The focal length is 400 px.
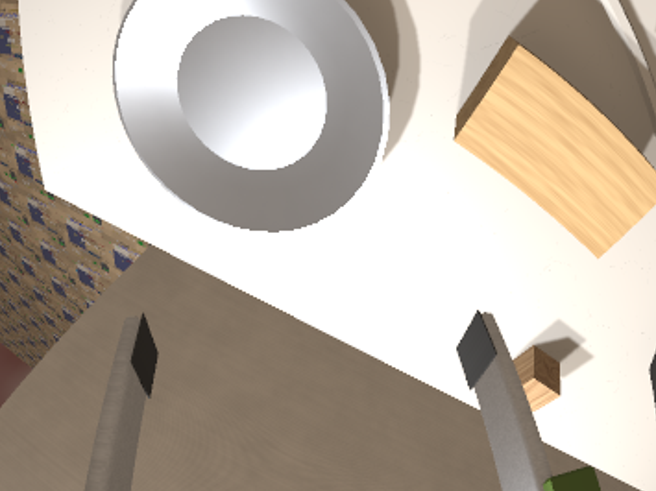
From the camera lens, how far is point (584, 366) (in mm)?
262

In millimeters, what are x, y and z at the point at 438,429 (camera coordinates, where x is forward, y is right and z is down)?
(611, 199, 303)

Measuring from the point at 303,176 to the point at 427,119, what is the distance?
85 millimetres

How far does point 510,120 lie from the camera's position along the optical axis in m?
0.156

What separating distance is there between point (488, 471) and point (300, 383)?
0.373 m

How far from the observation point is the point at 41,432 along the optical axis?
15.70 inches

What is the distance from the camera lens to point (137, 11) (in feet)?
0.629

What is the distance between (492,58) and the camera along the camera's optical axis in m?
0.177

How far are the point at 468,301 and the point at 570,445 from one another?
0.725 ft

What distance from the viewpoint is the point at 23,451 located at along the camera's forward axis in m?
0.369

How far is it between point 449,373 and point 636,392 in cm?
17.5

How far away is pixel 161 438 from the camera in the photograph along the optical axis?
0.463m

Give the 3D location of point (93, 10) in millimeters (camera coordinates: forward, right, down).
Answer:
(219, -158, -179)

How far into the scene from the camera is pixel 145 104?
241mm
